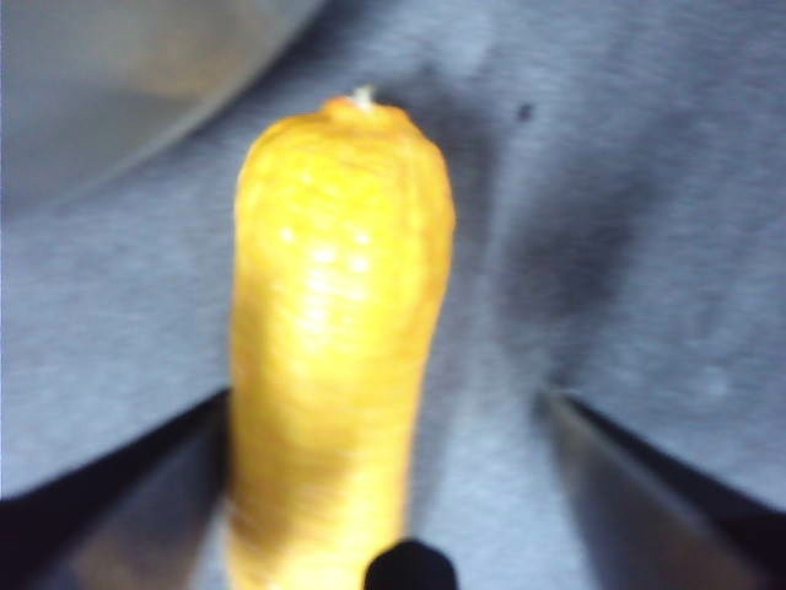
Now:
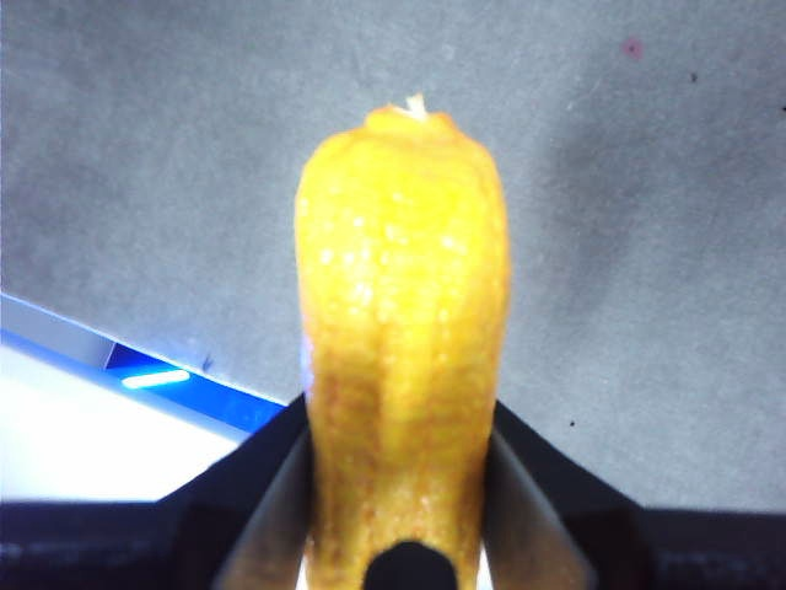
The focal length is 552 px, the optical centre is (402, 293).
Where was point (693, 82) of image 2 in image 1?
out of view
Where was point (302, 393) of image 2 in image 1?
moved
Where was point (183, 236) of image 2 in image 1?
out of view
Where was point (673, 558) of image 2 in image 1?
on the gripper
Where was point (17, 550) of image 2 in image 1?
on the gripper
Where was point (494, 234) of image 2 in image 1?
moved
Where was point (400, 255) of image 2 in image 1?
moved
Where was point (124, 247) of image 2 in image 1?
out of view
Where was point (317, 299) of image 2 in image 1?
moved
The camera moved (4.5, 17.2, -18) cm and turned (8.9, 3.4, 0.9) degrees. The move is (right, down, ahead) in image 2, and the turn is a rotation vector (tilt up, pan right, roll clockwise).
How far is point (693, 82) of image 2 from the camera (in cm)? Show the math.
Same point in image 1: out of view, so can't triangulate
Depth ~ 30.5 cm
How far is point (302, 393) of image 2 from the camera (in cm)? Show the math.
Same point in image 1: it moved, so can't triangulate
Depth ~ 13.9 cm
